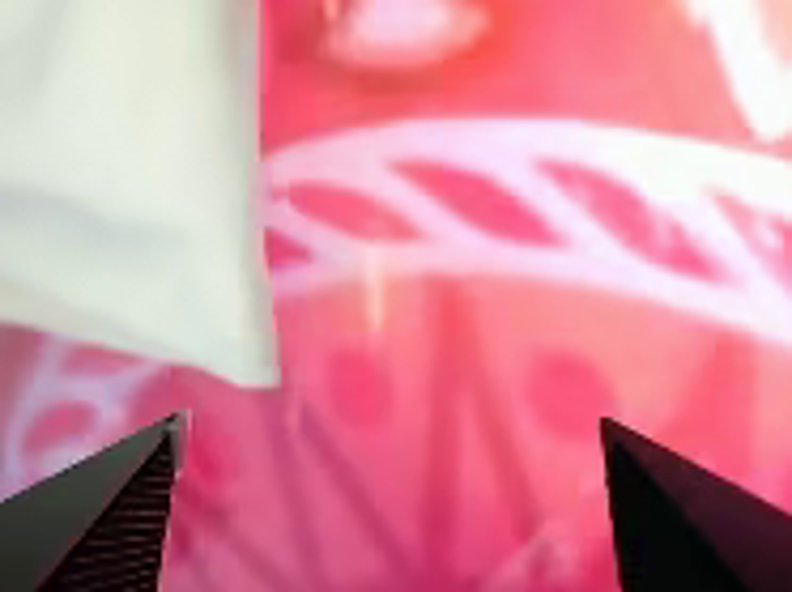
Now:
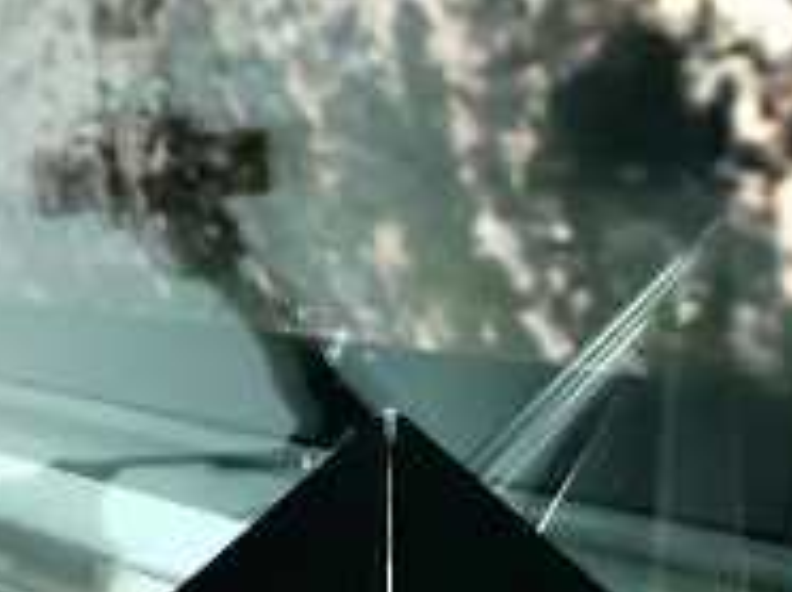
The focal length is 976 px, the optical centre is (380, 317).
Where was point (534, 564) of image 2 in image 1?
on the gripper
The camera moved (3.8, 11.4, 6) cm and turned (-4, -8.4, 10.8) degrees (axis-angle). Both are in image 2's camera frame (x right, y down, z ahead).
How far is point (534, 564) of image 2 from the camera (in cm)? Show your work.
In image 1: it moves with the camera, so can't triangulate
Depth: about 13.3 cm
